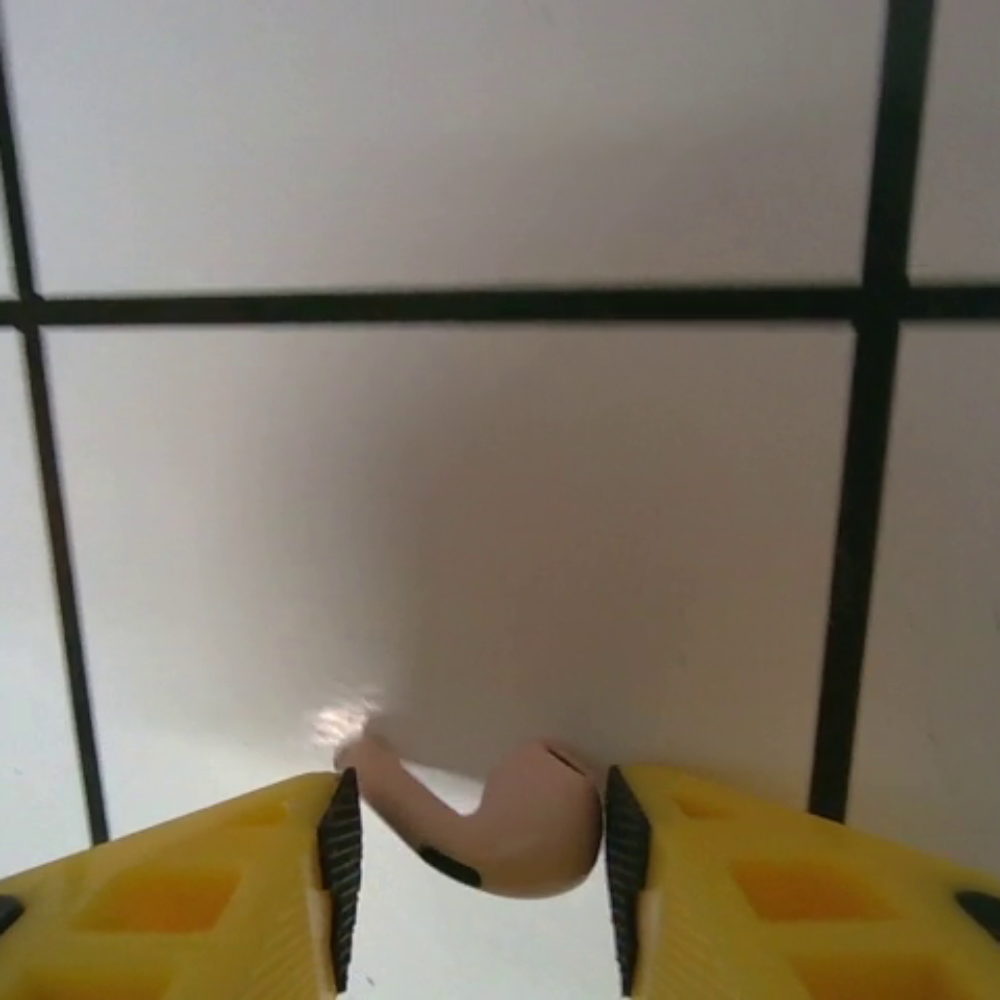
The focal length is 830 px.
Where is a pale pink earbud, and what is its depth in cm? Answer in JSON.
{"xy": [528, 844], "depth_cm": 9.4}
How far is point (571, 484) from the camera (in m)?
0.089
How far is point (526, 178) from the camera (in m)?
0.083
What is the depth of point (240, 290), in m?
0.096
